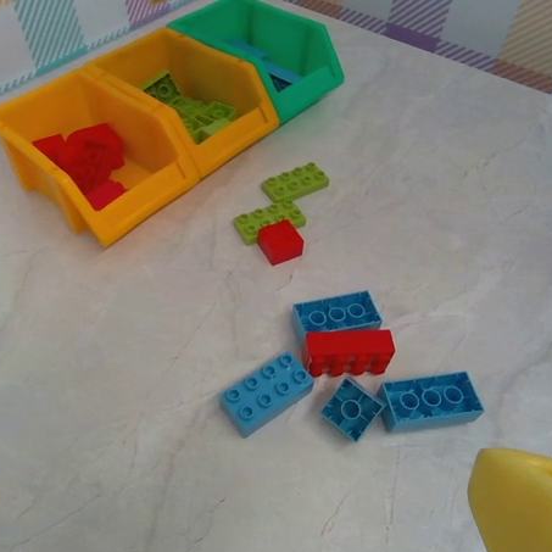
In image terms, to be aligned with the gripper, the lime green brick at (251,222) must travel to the left.
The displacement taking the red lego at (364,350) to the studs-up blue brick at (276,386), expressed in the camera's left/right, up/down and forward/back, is 6.5 cm to the left, 2.5 cm down and 0.6 cm back.
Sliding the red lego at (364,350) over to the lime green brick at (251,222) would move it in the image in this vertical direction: up.
